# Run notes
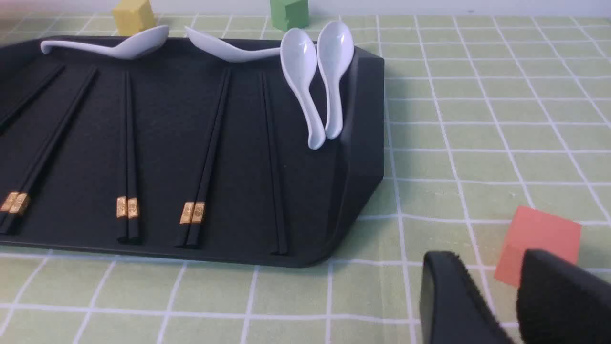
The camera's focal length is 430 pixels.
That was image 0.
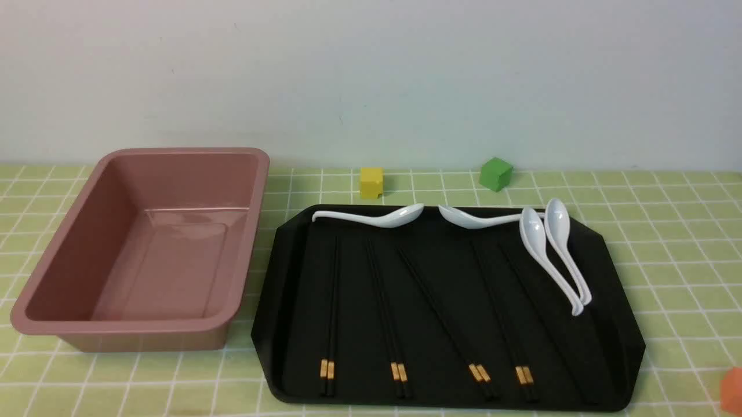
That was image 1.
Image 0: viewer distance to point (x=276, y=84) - 46.4 cm
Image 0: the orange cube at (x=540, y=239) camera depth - 26.4 cm
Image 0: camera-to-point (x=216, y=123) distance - 41.1 cm
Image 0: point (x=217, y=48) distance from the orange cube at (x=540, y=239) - 36.9 cm
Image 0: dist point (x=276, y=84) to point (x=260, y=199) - 17.2 cm
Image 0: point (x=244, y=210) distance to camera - 33.1 cm
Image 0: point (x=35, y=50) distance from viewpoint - 51.5 cm
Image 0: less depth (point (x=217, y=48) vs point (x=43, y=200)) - Point (x=43, y=200)
